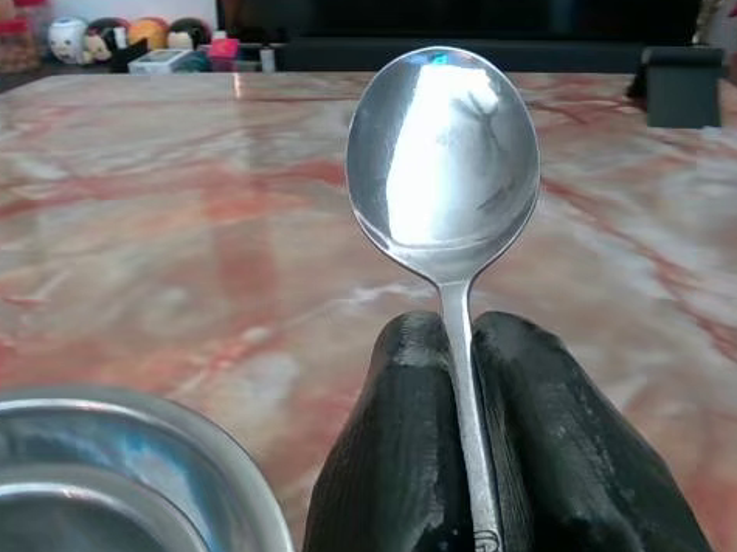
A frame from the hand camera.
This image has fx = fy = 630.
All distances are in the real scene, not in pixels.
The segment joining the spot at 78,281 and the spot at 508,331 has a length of 312 millimeters.
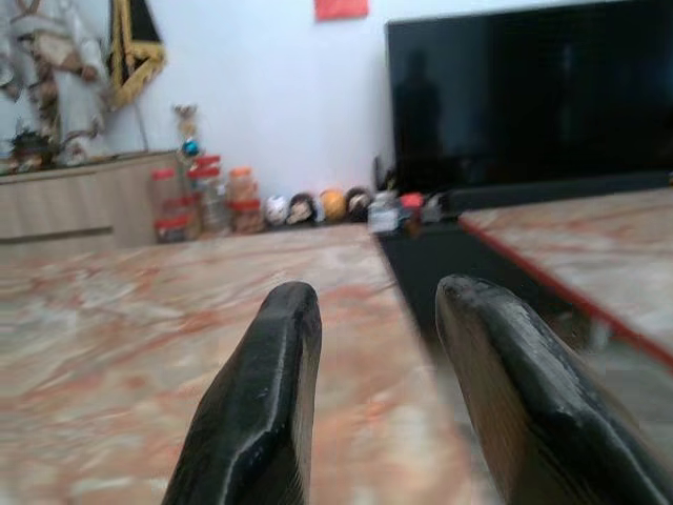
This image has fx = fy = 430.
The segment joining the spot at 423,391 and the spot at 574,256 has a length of 361 millimeters.
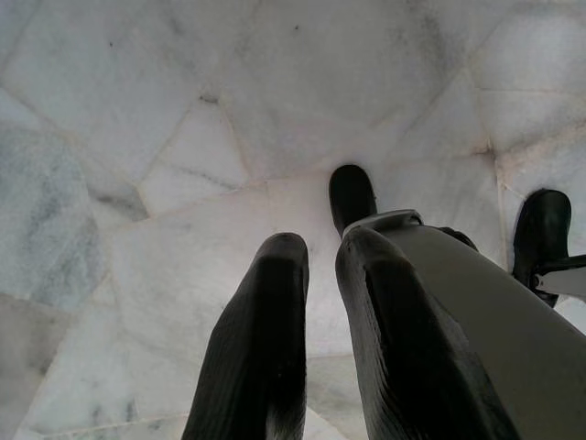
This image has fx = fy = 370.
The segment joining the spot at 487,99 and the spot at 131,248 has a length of 665 millimeters.
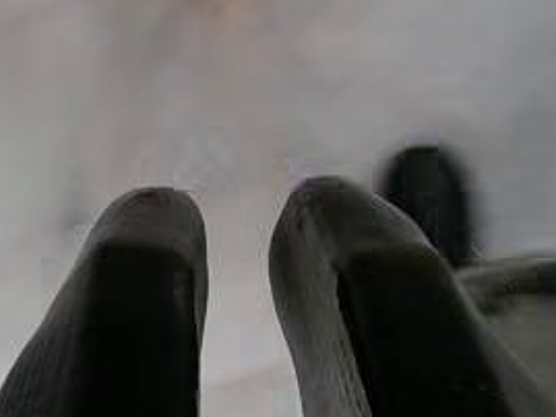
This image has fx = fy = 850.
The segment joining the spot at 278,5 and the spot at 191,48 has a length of 74 millimeters.
